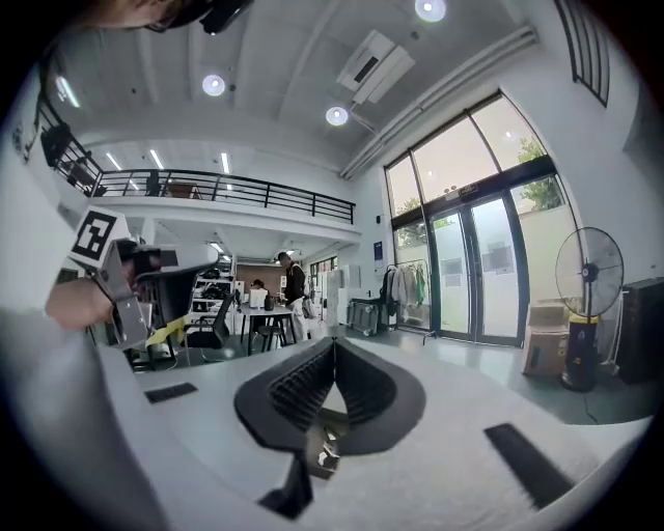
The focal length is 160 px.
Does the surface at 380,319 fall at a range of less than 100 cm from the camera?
Nope

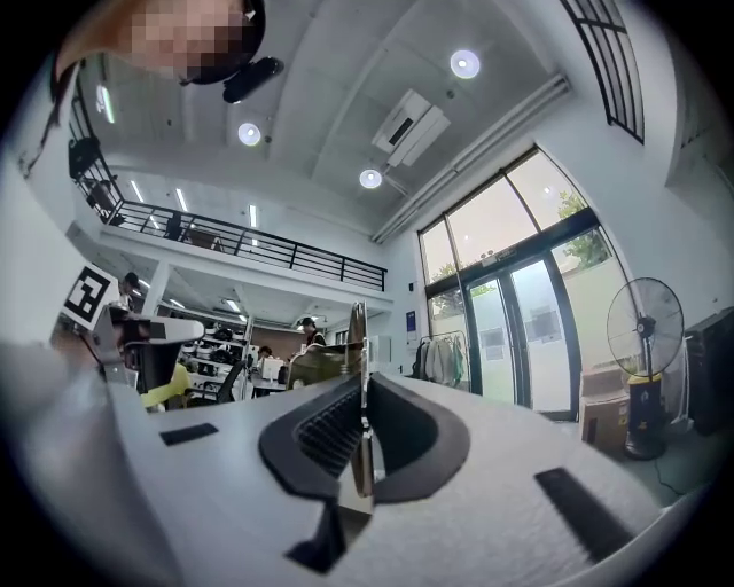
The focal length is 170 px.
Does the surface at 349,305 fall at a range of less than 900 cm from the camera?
Yep

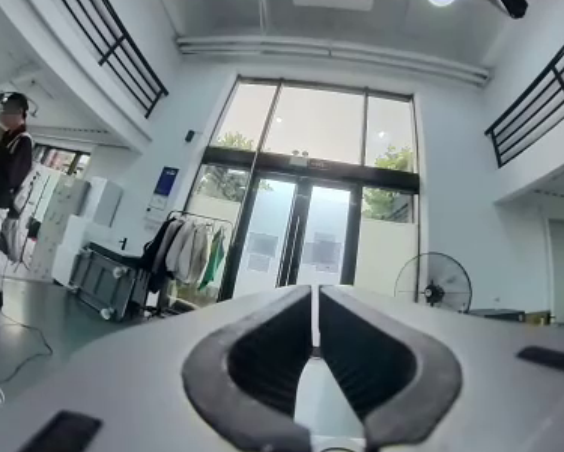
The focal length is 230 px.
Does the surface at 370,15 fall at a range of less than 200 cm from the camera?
Nope

